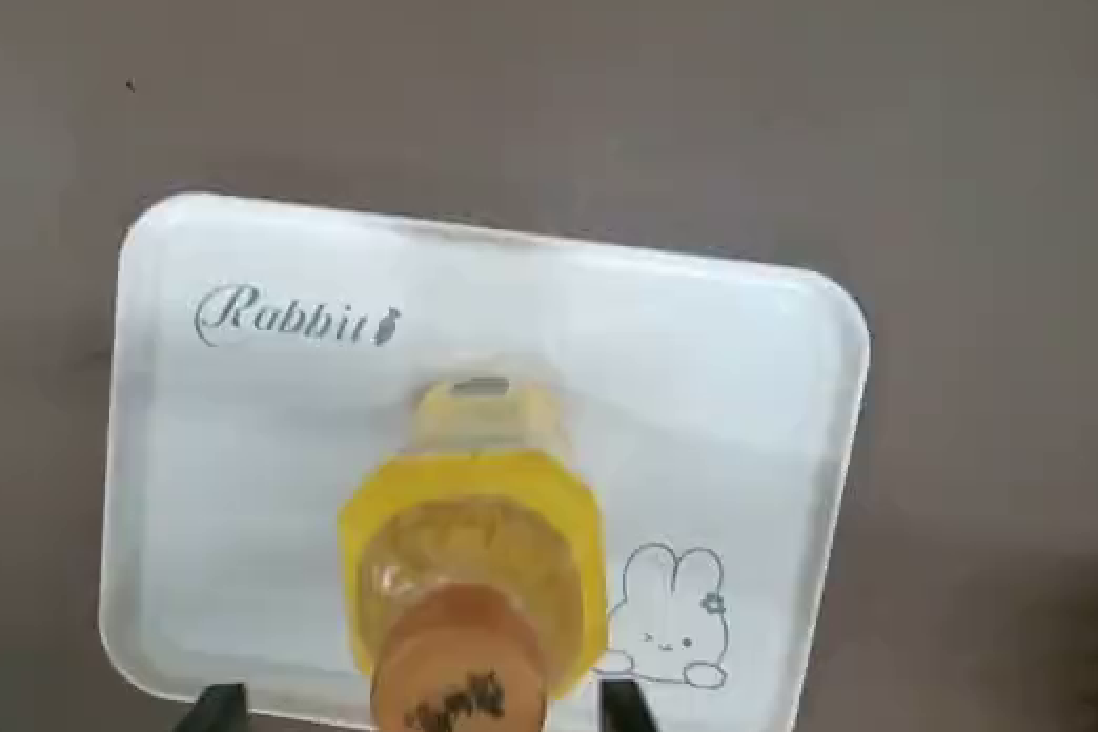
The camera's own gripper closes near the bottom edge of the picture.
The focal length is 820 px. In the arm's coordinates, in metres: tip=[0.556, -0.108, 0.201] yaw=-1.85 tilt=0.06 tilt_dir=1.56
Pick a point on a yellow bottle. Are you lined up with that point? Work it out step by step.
Yellow bottle: pixel (474, 531)
Where the gripper would land: (429, 703)
Offset right in the image ≈ 0.008 m
Offset up in the image ≈ 0.028 m
Image right, in the arm's axes = (cos(yaw), sin(yaw)) = (cos(-1.85), sin(-1.85)) = (-0.276, -0.961)
Image up, in the arm's axes = (-sin(yaw), cos(yaw)) = (0.961, -0.276)
Move = offset right × image right + offset up × image up = 0.008 × (-0.276, -0.961) + 0.028 × (0.961, -0.276) = (0.025, -0.015) m
Target = tip + move = (0.556, -0.108) + (0.025, -0.015) = (0.581, -0.123) m
Distance to move = √(0.025² + (-0.015)²) = 0.029 m
Lined up (within 0.02 m)? 0.029 ≥ 0.02, so no
